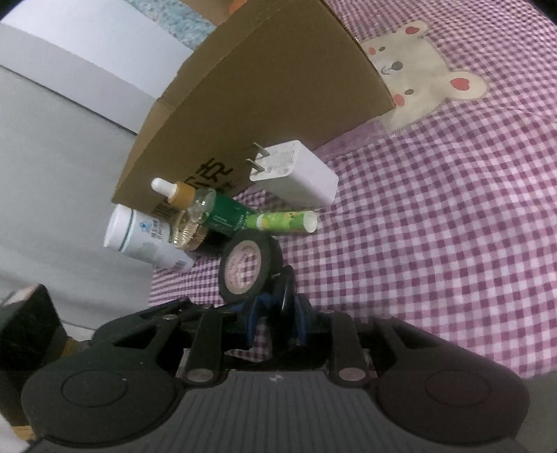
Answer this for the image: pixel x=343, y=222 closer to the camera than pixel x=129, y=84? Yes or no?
yes

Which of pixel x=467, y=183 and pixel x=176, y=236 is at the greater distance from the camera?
pixel x=176, y=236

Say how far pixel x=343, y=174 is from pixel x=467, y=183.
about 9.2 centimetres

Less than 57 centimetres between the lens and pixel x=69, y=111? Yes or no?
no

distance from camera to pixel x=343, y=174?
about 18.6 centimetres

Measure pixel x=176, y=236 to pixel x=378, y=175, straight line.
about 19.7 centimetres

